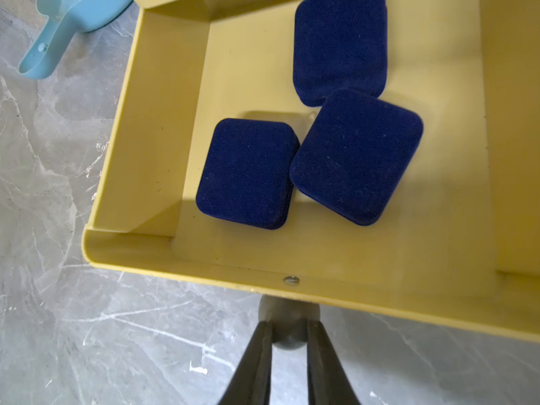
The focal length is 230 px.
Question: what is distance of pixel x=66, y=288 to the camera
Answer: Close to 7.8 inches.

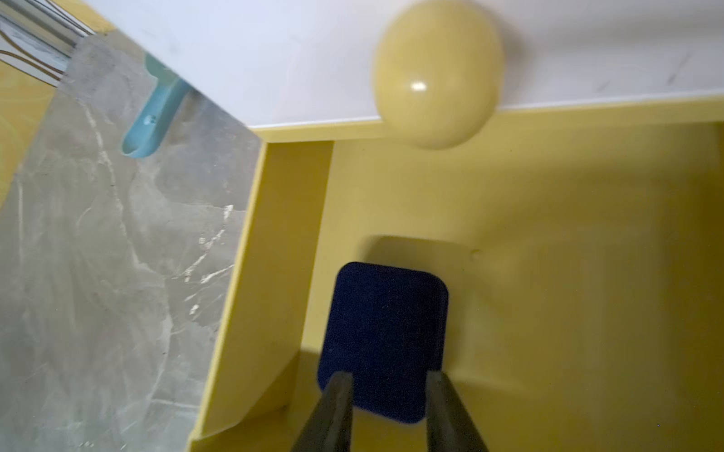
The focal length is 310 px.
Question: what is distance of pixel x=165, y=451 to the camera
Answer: Close to 8.1 inches.

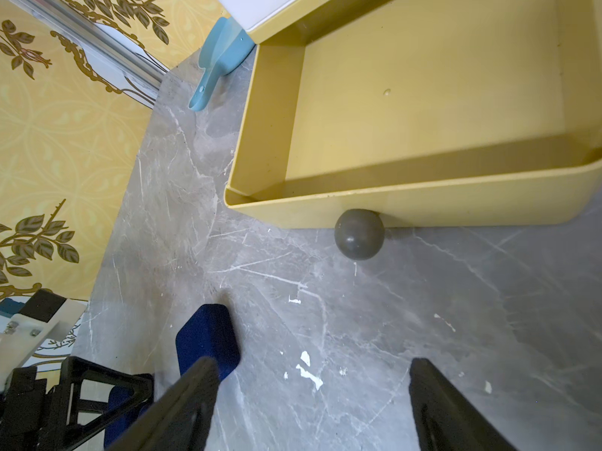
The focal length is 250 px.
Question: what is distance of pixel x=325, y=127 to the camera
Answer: Close to 8.8 inches.

